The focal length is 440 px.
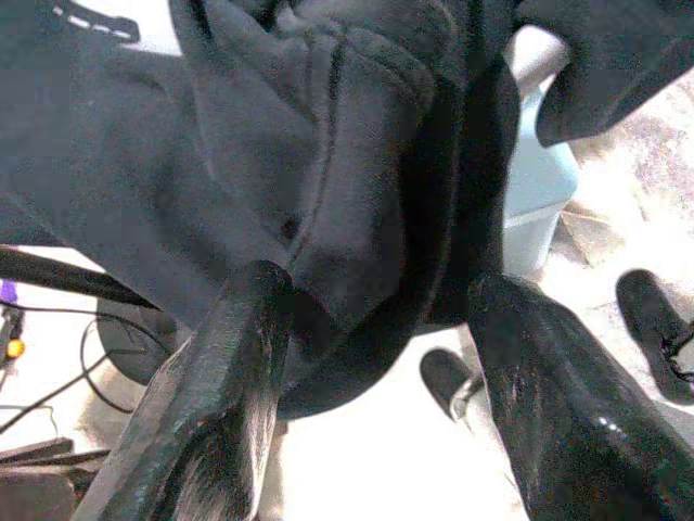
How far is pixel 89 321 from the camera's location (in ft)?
2.44

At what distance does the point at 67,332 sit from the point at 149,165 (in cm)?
77.3

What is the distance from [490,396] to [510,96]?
8.5 cm

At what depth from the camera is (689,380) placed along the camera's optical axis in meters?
0.57

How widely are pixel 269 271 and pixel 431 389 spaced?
582mm

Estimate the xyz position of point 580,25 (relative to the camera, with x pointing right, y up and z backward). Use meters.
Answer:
(0.068, 0.069, -0.127)

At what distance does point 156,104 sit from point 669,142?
0.75 meters

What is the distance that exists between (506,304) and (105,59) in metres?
0.14

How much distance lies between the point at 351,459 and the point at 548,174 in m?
0.48

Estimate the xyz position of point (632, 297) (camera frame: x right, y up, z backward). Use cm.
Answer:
(40.2, -5.2, -61.4)

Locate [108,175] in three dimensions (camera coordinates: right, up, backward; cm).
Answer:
(-6.8, 2.4, -12.3)

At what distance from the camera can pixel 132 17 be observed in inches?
5.49

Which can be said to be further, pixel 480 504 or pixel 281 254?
pixel 480 504

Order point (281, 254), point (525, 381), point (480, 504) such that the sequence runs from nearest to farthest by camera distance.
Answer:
1. point (525, 381)
2. point (281, 254)
3. point (480, 504)

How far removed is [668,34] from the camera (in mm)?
128

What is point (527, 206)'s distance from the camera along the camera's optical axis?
389 millimetres

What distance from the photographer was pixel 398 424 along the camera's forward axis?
638 mm

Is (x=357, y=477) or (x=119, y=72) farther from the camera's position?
(x=357, y=477)

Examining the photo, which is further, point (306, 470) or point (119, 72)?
point (306, 470)

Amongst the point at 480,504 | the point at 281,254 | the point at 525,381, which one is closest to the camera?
the point at 525,381

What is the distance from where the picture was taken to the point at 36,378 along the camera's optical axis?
2.447ft

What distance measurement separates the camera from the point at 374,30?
76 mm

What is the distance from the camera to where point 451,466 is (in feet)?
2.02
